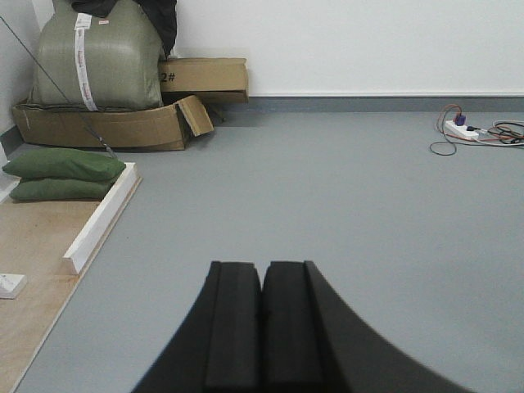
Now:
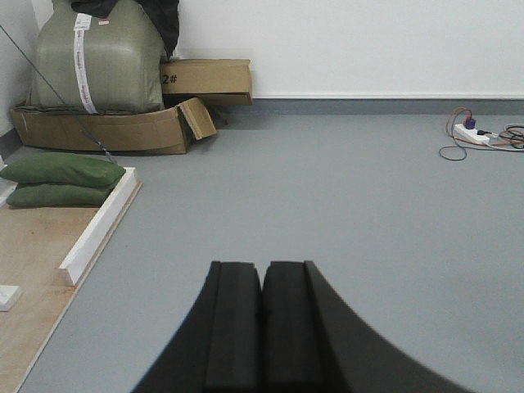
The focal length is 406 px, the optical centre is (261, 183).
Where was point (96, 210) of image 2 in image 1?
[97, 203]
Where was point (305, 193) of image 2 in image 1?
[300, 187]
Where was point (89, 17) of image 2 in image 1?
[89, 17]
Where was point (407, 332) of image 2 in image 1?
[396, 315]
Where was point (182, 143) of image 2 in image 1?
[181, 140]
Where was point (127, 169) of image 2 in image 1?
[127, 164]
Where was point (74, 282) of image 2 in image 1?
[77, 271]
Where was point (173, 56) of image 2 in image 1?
[171, 55]
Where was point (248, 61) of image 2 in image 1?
[244, 60]
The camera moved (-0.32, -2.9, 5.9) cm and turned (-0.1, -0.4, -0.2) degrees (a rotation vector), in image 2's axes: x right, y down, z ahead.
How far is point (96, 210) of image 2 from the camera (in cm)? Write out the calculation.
Same point in image 1: (97, 203)
Lens distortion: small
With the camera's turn undone = (97, 203) rotated by (0.1, 0.4, 0.2) degrees = (100, 202)
Parallax in y = 202 - 210 = -8 px, too small to triangulate
Depth ≈ 170.3 cm
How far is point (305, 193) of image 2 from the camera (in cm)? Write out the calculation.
Same point in image 1: (300, 187)
Lens distortion: small
With the camera's turn undone = (300, 187) rotated by (0.1, 0.4, 0.2) degrees = (303, 186)
Parallax in y = 186 - 193 = -7 px, too small to triangulate
Depth ≈ 180.7 cm
